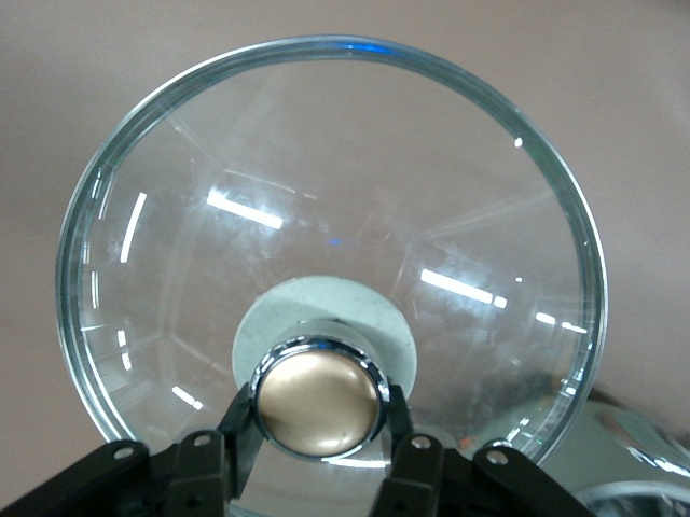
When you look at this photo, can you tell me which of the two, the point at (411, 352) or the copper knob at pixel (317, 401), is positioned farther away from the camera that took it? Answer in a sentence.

Of the pair the point at (411, 352) and the copper knob at pixel (317, 401), the one farther out is the point at (411, 352).

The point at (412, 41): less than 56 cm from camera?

yes

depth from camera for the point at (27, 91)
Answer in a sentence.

Looking through the camera, the point at (27, 91) is about 37.9 cm away.

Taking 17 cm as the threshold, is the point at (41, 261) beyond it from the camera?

yes

